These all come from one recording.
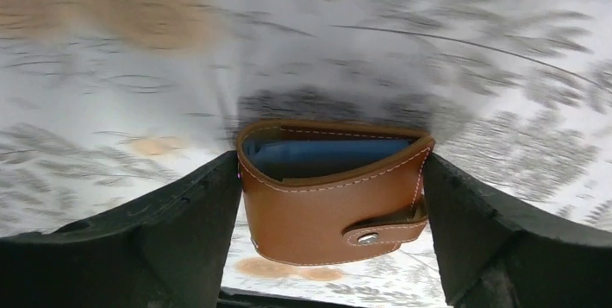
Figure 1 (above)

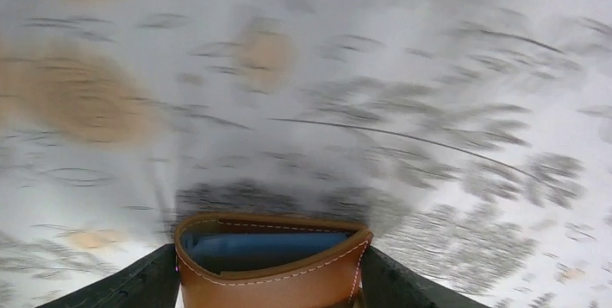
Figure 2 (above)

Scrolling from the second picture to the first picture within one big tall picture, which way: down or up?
down
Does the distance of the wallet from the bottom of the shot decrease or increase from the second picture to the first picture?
increase
